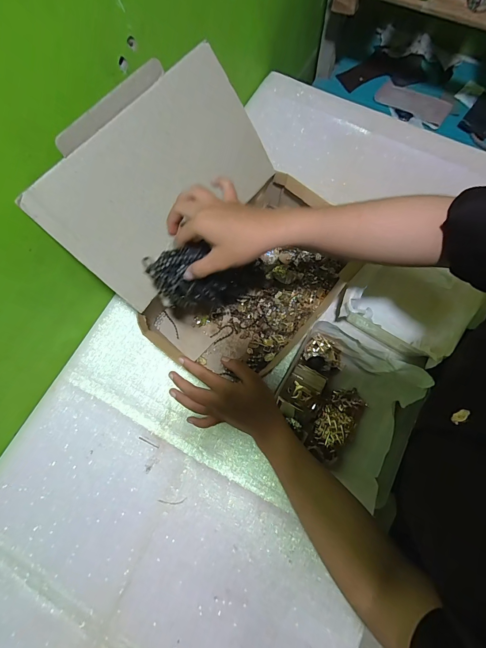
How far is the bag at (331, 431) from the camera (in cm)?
48.0
